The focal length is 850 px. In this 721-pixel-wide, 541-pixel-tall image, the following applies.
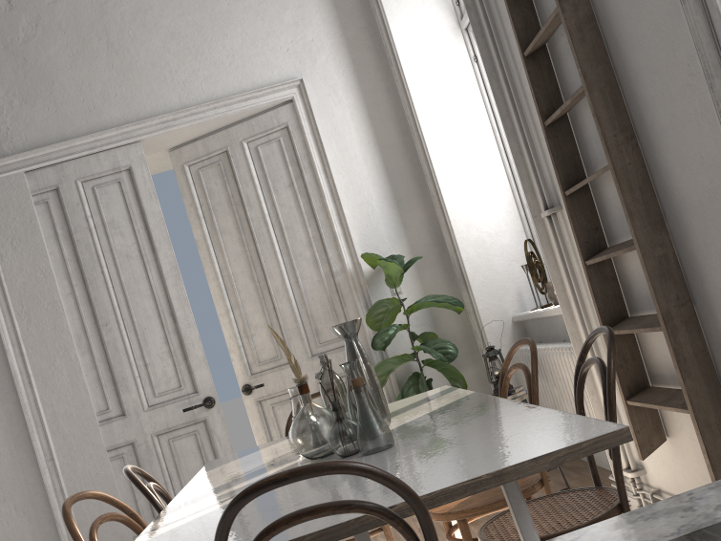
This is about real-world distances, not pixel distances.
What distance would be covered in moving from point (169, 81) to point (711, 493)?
579 centimetres

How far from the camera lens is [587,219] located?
117 inches

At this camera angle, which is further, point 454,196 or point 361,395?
point 454,196

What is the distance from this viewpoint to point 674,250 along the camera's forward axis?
97.5 inches

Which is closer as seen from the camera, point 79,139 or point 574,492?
point 574,492

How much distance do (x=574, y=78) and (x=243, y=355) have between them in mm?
3810

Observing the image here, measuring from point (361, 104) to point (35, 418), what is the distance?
9.91 ft

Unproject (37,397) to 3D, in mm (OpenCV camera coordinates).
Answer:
(-2107, 829, 5612)

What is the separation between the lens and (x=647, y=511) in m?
0.48

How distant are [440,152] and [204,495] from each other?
3.48 metres

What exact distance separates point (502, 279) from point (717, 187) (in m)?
3.37

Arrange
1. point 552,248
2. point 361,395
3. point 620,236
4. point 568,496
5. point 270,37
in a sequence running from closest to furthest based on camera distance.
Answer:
point 361,395, point 568,496, point 620,236, point 552,248, point 270,37

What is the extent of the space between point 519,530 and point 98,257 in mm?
4385

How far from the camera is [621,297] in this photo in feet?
9.73

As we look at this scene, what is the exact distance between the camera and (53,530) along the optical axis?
218 inches

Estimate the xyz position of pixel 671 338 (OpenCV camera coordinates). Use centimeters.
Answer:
(91, 20, 244)

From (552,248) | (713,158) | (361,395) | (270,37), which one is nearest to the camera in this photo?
(713,158)

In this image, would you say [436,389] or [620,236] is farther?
[436,389]

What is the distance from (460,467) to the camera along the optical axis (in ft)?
5.65

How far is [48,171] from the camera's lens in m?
5.79

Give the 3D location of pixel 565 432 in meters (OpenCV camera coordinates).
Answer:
(0.43, 0.34, 1.74)

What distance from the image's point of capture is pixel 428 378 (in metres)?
5.57

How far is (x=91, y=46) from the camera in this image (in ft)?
19.3
